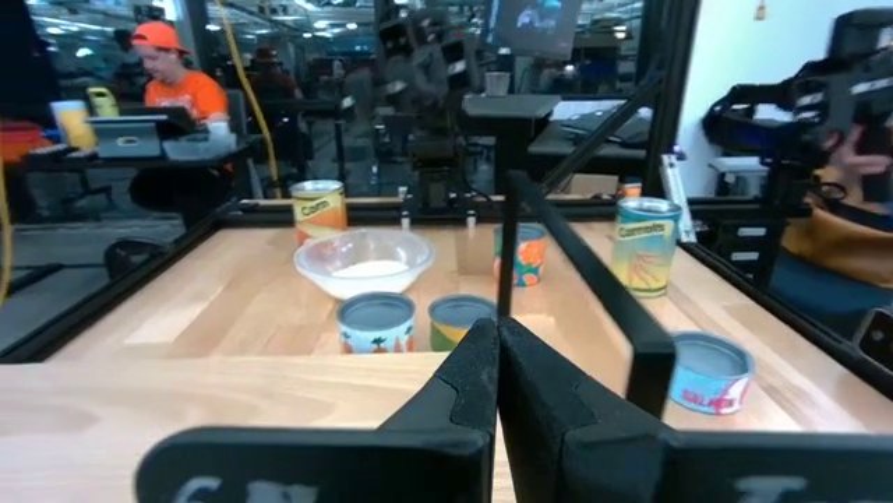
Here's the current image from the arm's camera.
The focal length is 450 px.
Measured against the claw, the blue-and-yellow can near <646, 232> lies right.
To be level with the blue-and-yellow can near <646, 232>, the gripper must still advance 0.364 metres.
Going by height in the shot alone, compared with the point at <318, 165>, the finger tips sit lower.
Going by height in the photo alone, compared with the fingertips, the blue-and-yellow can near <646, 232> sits higher.
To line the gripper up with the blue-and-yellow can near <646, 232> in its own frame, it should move 0.197 metres right and 0.085 metres down.
